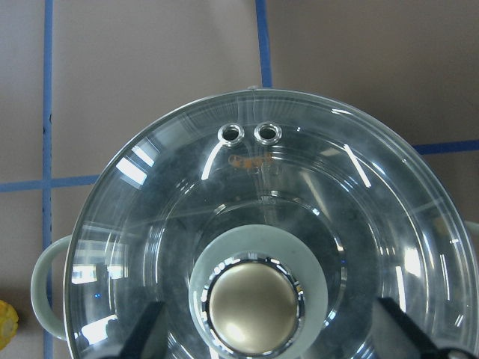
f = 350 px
**Which direction, left or right, aligns the end effector with the corn at (9,317)?**
I'd say left.

**Measure the sideways offset of the pot at (248,228) from the jaws. Answer in inches.**
I'd say 0.3 inches to the left.

**In the eye-in-hand camera, how far vertically is the corn at (9,317) from the gripper's approach line (inches)?**
Go 3.7 inches down.

